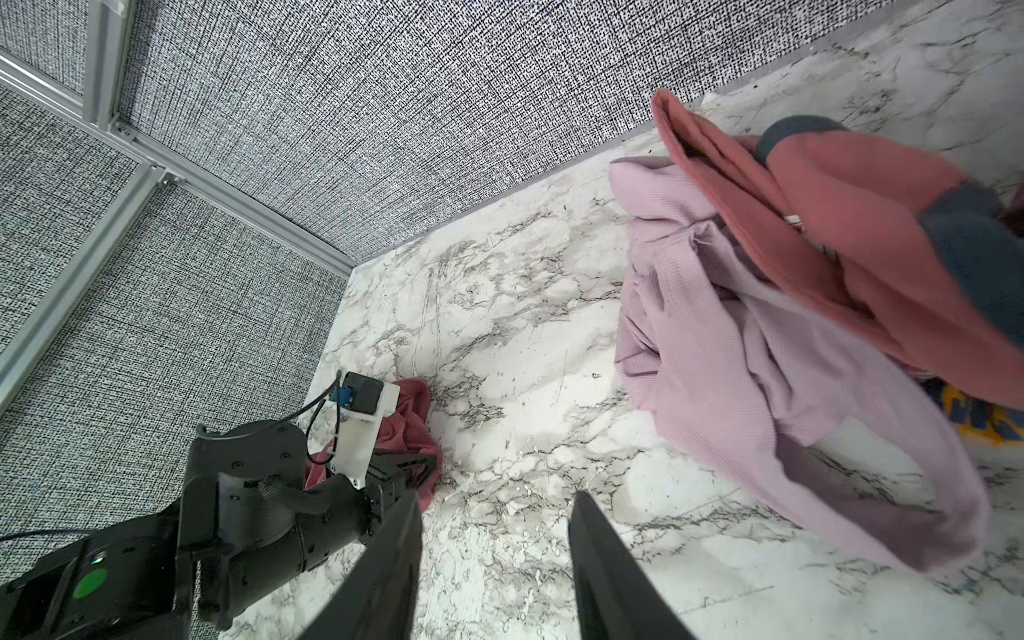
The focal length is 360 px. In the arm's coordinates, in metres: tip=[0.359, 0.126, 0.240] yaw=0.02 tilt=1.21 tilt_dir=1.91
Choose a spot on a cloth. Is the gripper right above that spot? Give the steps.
Cloth: at (922, 285)
Where the gripper would land: (709, 555)
Offset right in the picture ≈ 0.121 m
Offset up in the picture ≈ 0.062 m
Picture right, in the arm's axes = (cos(yaw), sin(yaw)) = (cos(0.02), sin(0.02)) = (1.000, 0.020)
Picture up, in the arm's axes = (-sin(yaw), cos(yaw)) = (-0.020, 1.000)
Move = offset right * picture right + offset up * picture up = 0.121 * (1.000, 0.020) + 0.062 * (-0.020, 1.000) = (0.120, 0.064) m
Target = tip + move = (0.359, 0.126) + (0.120, 0.064) = (0.479, 0.190) m
Distance to move = sqrt(0.120^2 + 0.064^2) = 0.136 m
Lined up (within 0.02 m)? 0.136 >= 0.02, so no
